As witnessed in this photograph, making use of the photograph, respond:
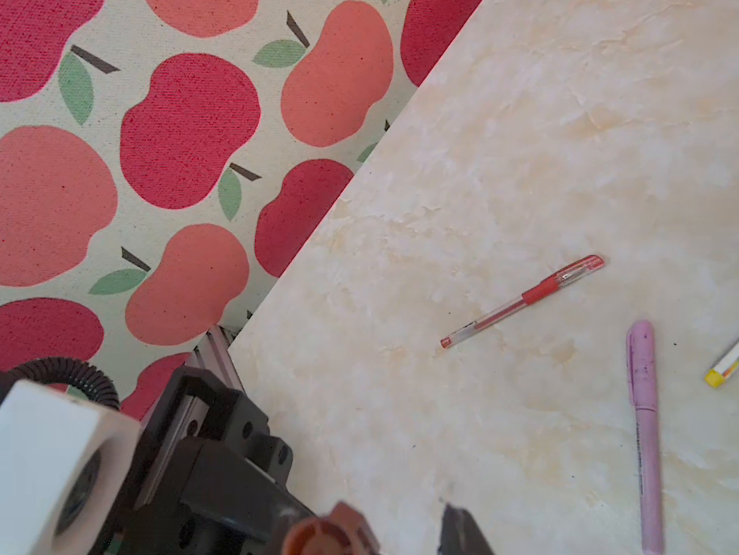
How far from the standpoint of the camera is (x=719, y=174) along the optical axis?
36.2cm

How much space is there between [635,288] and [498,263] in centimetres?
11.9

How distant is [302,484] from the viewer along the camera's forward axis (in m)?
0.500

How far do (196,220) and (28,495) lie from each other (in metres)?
0.582

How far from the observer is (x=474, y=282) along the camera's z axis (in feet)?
1.523

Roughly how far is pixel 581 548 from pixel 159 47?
586mm

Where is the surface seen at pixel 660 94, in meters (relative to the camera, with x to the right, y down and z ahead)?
(0.251, -0.149, 0.418)

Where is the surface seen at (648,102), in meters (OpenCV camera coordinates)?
(0.244, -0.144, 0.423)

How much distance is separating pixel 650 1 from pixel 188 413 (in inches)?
20.84

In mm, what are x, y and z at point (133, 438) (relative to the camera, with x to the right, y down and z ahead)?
(-59, 37, 124)

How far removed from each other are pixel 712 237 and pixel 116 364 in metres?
0.697

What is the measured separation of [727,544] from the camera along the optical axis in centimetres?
28.3

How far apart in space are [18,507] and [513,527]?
33.8 centimetres

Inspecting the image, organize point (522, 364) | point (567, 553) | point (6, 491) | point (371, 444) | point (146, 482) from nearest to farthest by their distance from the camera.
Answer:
point (6, 491) → point (146, 482) → point (567, 553) → point (522, 364) → point (371, 444)

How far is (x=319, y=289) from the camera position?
1.983 ft

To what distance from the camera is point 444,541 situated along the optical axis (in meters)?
0.092

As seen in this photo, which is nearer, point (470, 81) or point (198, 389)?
point (198, 389)

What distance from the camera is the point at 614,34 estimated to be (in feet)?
1.558

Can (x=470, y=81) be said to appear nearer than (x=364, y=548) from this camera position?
No

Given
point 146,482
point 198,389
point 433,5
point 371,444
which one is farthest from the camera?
point 433,5

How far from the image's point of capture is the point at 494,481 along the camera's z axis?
0.380 meters

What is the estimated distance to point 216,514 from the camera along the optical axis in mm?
161

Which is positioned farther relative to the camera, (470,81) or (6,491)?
(470,81)
